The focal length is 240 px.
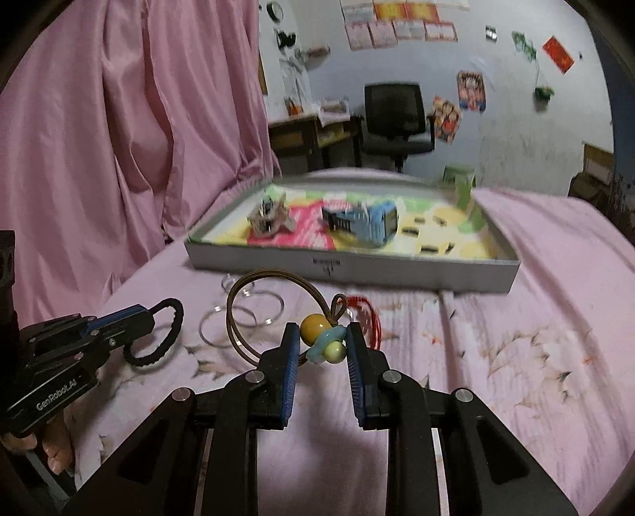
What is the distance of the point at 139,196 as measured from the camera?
0.473m

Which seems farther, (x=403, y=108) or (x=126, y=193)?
(x=403, y=108)

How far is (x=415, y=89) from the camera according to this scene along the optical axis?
4.441ft

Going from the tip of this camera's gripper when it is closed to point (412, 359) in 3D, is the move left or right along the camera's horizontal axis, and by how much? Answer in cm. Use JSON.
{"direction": "right", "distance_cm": 5.9}

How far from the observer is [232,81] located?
71.7cm

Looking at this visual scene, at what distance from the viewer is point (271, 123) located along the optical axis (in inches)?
36.41

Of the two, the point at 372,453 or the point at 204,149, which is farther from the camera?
the point at 204,149

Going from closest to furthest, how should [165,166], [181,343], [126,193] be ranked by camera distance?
[181,343]
[126,193]
[165,166]

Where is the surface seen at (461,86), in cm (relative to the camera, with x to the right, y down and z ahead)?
(114.5, -146.4, 130.0)

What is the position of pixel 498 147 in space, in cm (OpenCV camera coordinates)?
(151.5, -102.0, 146.1)

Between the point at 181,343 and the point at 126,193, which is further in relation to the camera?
the point at 126,193

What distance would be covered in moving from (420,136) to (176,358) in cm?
203.1

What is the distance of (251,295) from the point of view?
20.3cm

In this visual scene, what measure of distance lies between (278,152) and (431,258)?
1.020m

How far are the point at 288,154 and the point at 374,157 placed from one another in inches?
46.70

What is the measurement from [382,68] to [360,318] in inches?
83.90

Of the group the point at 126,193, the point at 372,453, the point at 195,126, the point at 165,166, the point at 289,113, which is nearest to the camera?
the point at 372,453

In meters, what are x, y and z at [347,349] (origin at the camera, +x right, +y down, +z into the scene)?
(0.012, 0.036, 0.102)

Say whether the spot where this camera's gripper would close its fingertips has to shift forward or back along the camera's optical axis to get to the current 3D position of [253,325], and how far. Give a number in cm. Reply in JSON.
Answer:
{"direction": "forward", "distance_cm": 4.2}

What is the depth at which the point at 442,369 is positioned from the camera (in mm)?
131

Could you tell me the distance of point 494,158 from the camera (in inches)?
60.08

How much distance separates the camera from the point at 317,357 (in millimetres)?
105

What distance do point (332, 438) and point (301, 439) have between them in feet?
0.052

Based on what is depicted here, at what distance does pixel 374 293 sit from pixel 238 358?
11.9 centimetres

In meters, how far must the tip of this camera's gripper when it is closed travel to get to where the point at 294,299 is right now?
0.071

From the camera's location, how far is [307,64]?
1561 mm

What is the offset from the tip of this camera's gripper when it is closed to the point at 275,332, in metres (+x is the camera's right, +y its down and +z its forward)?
(-0.032, 0.009, 0.037)
